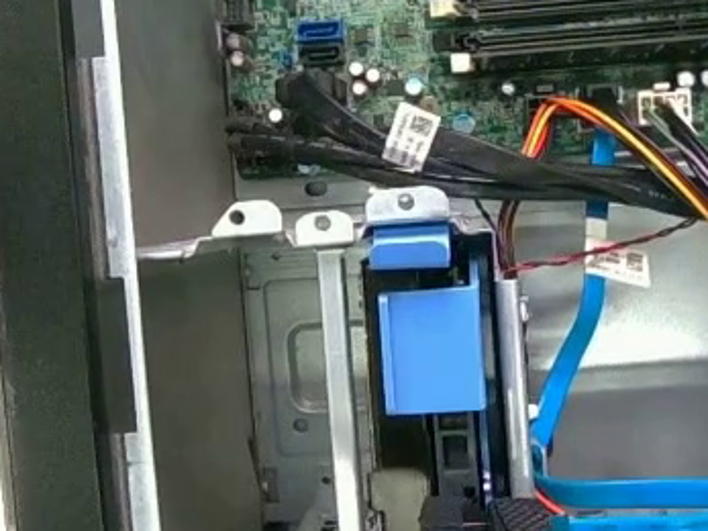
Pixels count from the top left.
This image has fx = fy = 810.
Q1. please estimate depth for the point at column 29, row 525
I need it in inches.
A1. Roughly 6.6 inches.

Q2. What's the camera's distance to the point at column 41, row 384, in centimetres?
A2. 16.6 centimetres from the camera.

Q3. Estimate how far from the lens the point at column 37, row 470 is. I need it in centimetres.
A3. The point at column 37, row 470 sits about 16.8 centimetres away.

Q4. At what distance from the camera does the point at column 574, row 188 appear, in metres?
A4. Estimated at 0.247 metres.

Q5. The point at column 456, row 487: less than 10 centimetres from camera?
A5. no

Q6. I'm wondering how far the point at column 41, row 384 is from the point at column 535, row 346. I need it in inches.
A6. Somewhere around 8.2 inches.

